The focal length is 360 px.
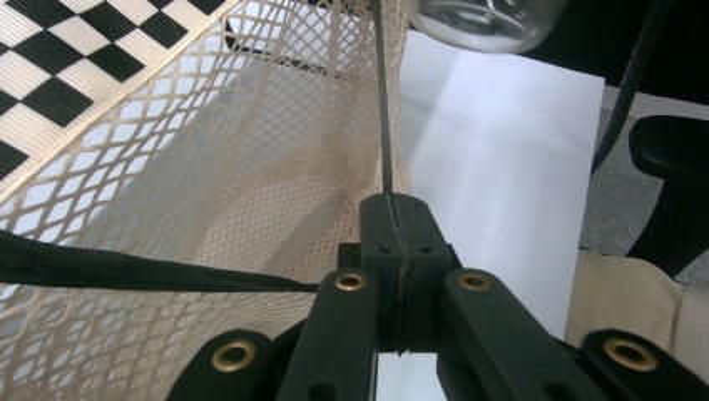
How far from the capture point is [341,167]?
0.304 meters

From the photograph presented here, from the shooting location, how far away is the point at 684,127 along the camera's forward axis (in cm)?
37.9

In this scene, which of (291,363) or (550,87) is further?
(550,87)

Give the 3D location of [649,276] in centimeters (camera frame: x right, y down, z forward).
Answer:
(28.8, 7.5, 34.8)

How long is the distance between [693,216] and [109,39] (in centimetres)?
54.1

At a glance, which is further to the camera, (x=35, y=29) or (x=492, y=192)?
(x=492, y=192)

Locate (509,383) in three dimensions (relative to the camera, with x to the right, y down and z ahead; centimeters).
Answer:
(2.1, 2.5, 4.8)

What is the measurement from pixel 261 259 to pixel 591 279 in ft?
1.036

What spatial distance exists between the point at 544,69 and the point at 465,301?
1.459 feet

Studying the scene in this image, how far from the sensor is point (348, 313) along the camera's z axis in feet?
0.207

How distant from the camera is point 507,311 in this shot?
0.063 meters

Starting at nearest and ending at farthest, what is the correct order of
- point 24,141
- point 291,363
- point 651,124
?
point 291,363 → point 24,141 → point 651,124

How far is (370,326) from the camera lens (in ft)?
0.197

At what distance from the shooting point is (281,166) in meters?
0.308

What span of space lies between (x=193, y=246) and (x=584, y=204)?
0.332 metres

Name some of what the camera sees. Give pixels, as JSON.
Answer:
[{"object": "mesh", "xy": [208, 167]}]

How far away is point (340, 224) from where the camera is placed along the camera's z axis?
0.301 meters

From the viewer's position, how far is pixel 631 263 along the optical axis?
363 millimetres
